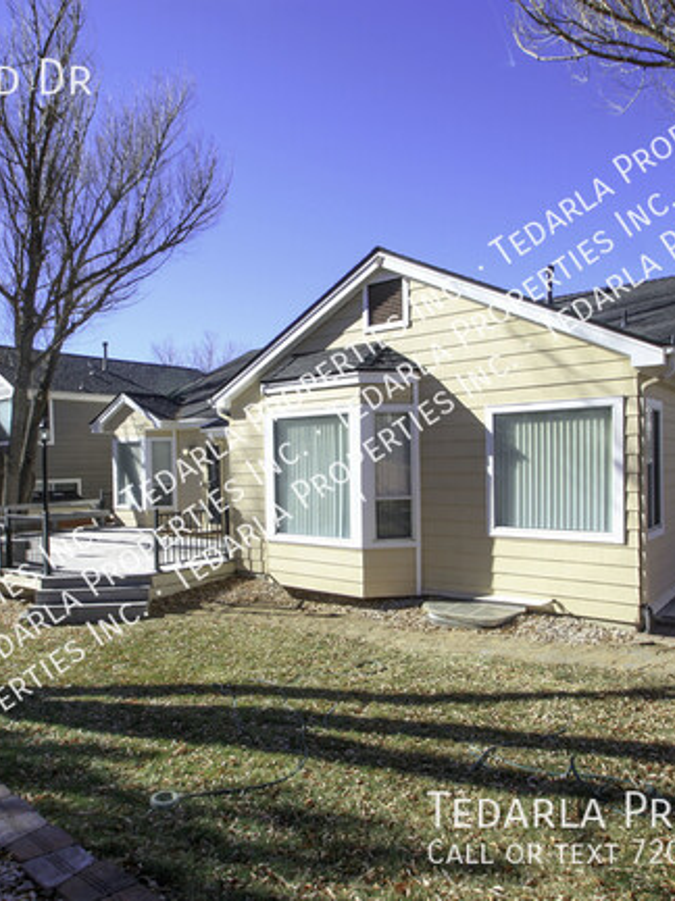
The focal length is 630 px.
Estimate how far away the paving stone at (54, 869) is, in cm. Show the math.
Endpoints: (30, 878), (93, 856)
Real size ≈ 29.6 cm
Size in pixels = √((93 − 30)² + (878 − 856)²) = 67 px
Depth = focal length × real size ÷ size in pixels = 630 × 29.6 ÷ 67 = 278.3 cm
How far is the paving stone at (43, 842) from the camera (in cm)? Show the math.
Endpoints: (10, 851), (65, 832)
Real size ≈ 27.7 cm
Size in pixels = √((65 − 10)² + (851 − 832)²) = 58 px
Depth = focal length × real size ÷ size in pixels = 630 × 27.7 ÷ 58 = 300.9 cm
